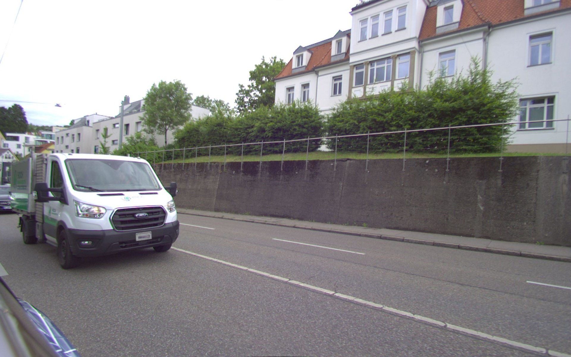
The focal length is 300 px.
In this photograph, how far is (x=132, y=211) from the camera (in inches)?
251

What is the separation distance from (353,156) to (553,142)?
34.1 ft

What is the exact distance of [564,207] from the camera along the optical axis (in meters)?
8.19

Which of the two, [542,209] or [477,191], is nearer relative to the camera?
[542,209]

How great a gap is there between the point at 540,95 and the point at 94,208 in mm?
20498

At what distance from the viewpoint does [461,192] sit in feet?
32.4

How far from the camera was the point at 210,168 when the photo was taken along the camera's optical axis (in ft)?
63.5

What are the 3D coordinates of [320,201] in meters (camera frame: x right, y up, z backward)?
(1.78, -1.06, -13.37)

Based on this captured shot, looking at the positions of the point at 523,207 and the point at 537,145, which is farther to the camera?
the point at 537,145

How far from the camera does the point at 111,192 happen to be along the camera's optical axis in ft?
21.2

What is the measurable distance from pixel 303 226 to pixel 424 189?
4799mm

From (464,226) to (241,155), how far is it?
15160mm

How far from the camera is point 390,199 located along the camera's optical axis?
11.4m

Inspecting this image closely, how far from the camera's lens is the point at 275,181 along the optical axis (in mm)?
15389

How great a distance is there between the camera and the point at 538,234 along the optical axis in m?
8.41

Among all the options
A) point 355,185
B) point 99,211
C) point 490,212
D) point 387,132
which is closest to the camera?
point 99,211

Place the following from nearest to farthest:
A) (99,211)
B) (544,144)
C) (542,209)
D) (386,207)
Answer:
1. (99,211)
2. (542,209)
3. (386,207)
4. (544,144)

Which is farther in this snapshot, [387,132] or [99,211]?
[387,132]

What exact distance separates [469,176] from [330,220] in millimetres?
5453

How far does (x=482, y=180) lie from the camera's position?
9504 millimetres

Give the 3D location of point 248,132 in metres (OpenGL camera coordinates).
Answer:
(-2.23, 2.96, -20.28)

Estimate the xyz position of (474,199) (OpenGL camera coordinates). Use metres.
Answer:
(6.24, -0.69, -9.57)

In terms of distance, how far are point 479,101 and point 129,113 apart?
41.9 m
